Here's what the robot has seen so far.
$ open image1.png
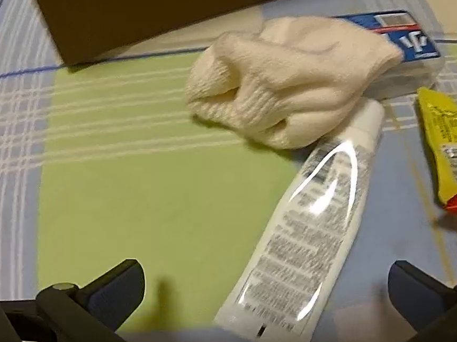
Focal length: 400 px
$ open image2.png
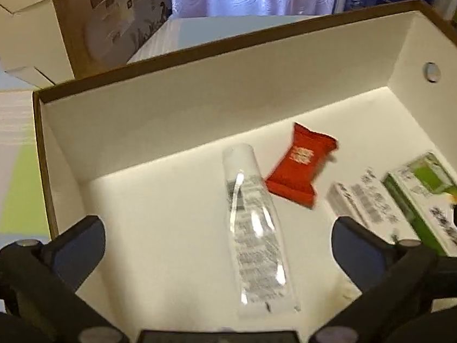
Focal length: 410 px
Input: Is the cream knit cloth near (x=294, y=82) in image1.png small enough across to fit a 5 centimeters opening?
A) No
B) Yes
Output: A
